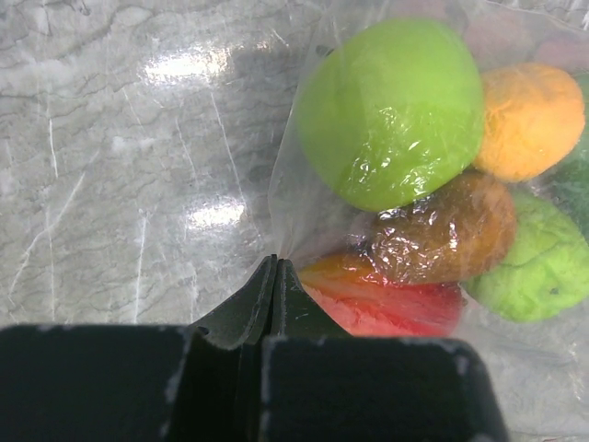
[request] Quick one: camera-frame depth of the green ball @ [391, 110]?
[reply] It's roughly 14.5 centimetres from the lens.
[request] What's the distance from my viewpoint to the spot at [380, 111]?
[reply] That's 14.5 centimetres.
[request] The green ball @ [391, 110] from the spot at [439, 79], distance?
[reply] That's roughly 2.6 centimetres.
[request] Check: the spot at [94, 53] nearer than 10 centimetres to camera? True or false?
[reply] false
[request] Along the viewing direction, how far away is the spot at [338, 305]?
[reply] It's 19.4 centimetres away.
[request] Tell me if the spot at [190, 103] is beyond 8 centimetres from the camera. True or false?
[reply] true
